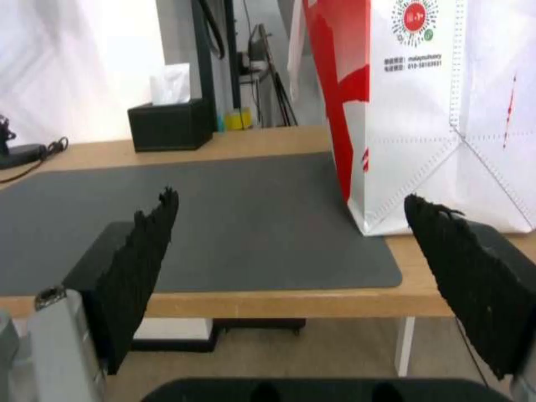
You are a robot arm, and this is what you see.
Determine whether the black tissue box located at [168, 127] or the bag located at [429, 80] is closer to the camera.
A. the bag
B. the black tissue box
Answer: A
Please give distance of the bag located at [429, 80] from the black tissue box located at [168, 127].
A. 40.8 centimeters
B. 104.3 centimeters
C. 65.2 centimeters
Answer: C
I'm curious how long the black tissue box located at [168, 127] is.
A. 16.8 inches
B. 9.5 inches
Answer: B
